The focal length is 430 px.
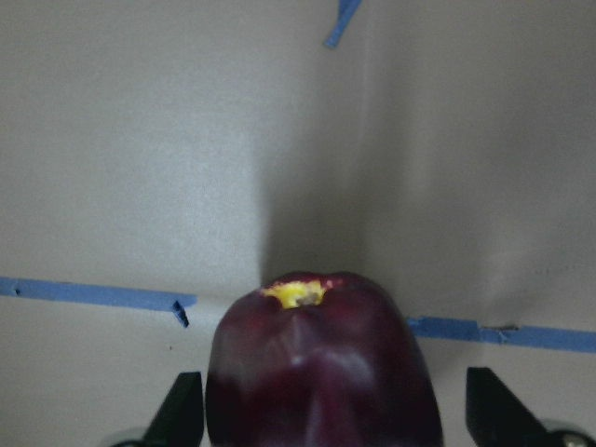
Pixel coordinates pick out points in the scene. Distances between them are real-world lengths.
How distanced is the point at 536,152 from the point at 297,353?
9.5 centimetres

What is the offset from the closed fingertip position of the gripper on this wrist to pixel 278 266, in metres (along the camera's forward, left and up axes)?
(0.004, 0.020, 0.041)

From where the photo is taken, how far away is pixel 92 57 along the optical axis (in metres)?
0.140

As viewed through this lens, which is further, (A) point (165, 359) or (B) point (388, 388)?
(A) point (165, 359)

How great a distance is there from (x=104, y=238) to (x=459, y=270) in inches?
5.30

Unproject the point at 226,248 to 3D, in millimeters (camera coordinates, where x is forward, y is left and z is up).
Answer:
(164, 28, -9)

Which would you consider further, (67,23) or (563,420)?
(563,420)

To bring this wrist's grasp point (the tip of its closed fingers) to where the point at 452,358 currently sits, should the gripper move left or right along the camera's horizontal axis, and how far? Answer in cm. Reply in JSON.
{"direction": "right", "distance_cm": 4.8}

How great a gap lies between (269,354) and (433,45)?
0.101m

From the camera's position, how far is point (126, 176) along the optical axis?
157 millimetres

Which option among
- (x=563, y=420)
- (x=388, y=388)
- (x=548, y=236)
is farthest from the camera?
(x=563, y=420)

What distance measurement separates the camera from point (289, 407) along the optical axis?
11.9cm

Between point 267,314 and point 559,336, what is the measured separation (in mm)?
110

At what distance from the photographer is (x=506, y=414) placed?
116mm

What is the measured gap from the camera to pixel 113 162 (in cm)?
15.5

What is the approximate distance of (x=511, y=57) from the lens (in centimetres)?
12.4

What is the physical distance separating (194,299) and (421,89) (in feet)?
0.381

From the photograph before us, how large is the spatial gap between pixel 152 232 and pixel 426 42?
0.116 metres

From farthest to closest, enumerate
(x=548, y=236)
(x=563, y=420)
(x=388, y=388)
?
(x=563, y=420) → (x=548, y=236) → (x=388, y=388)

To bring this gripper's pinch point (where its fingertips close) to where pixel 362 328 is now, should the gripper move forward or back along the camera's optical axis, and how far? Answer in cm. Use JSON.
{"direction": "back", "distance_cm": 3.1}

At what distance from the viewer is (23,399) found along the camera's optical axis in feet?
0.716

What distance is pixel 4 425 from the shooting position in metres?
0.230

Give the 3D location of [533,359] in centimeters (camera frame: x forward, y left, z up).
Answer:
(16.7, -9.0, -5.3)

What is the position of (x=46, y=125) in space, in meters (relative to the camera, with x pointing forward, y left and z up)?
(0.153, 0.090, 0.035)

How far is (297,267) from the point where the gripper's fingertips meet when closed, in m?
0.043

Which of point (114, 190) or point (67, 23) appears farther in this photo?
point (114, 190)

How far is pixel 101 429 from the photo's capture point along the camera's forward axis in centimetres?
22.0
